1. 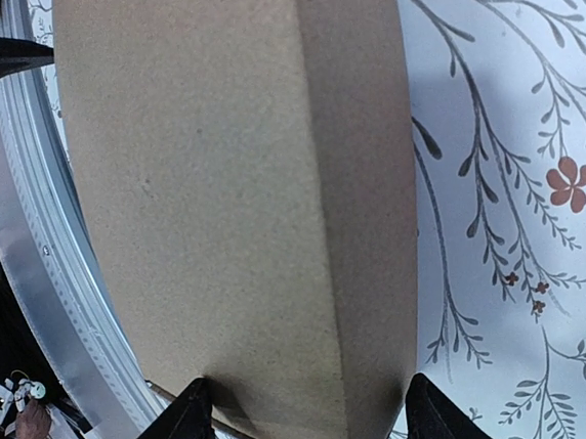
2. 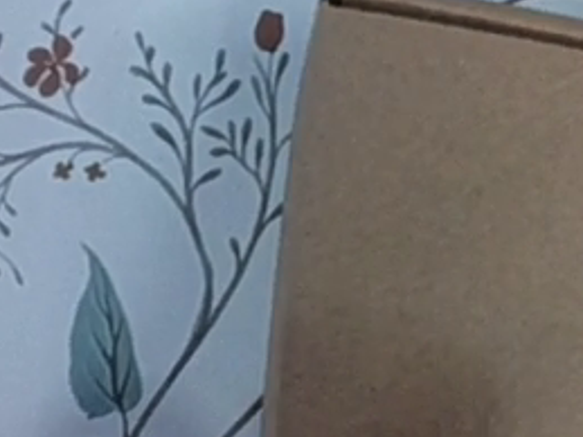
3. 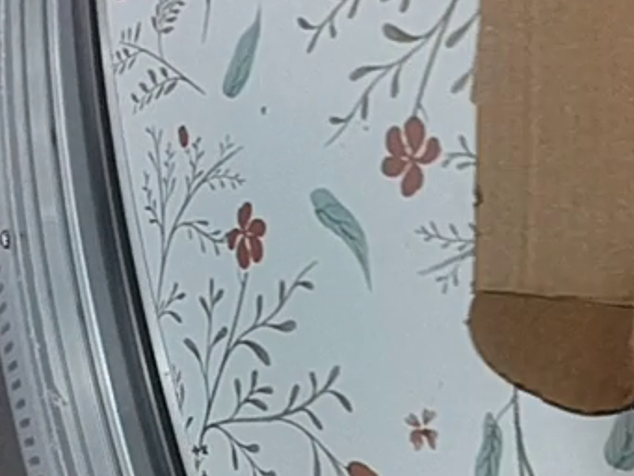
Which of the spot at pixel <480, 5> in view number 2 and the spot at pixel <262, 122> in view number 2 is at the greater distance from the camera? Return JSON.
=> {"value": "spot at pixel <262, 122> in view number 2"}
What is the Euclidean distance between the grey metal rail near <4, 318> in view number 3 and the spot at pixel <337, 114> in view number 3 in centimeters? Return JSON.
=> {"value_cm": 25.9}
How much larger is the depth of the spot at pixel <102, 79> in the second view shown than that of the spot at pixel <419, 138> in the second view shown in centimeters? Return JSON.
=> {"value_cm": 5.6}
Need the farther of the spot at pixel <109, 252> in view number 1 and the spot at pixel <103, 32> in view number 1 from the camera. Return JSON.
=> {"value": "spot at pixel <109, 252> in view number 1"}
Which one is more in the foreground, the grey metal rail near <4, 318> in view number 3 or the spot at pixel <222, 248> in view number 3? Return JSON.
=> {"value": "spot at pixel <222, 248> in view number 3"}
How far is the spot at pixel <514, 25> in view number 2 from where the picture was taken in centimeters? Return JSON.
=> {"value_cm": 10.2}
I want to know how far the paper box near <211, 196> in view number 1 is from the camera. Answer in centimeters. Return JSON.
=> {"value_cm": 6.4}
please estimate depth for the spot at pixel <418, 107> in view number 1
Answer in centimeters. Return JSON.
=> {"value_cm": 8.8}
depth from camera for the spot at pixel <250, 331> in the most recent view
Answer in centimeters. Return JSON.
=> {"value_cm": 19.6}
